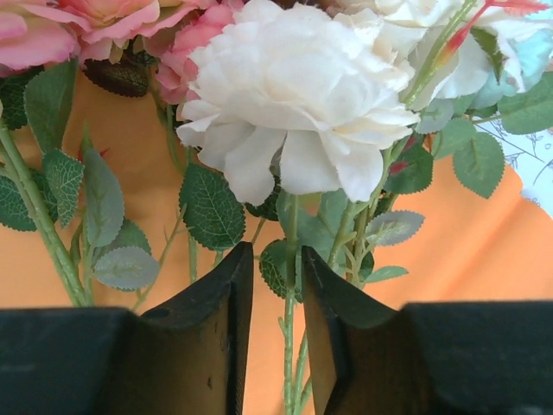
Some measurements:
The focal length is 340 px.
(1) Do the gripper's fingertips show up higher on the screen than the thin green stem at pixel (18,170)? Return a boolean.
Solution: false
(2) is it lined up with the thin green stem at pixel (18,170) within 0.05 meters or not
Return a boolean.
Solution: false
